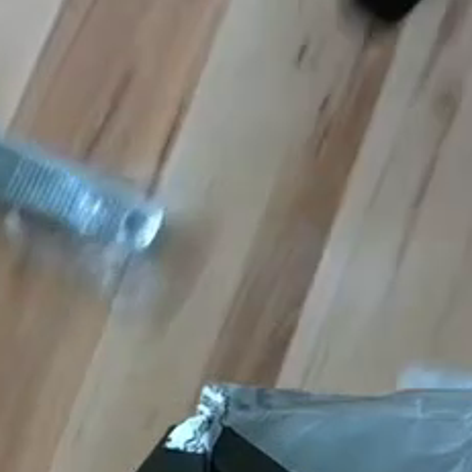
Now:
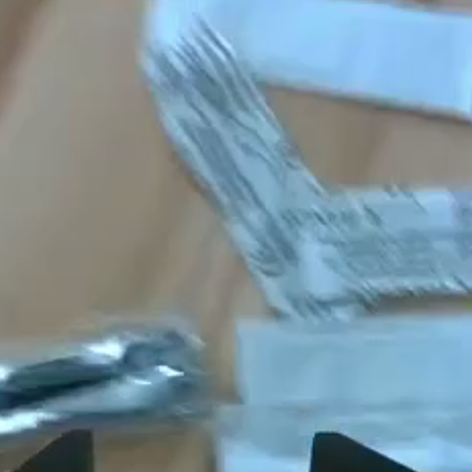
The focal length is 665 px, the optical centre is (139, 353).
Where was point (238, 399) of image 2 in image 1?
out of view
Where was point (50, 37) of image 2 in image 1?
hidden
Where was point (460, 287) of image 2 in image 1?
out of view
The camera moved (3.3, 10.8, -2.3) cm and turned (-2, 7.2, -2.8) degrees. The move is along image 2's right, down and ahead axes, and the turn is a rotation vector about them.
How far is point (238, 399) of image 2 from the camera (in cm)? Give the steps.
Same point in image 1: out of view, so can't triangulate
Depth by eye ≈ 16.8 cm
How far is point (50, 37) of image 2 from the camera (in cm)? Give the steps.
Same point in image 1: hidden, so can't triangulate
Depth by eye ≈ 18.0 cm
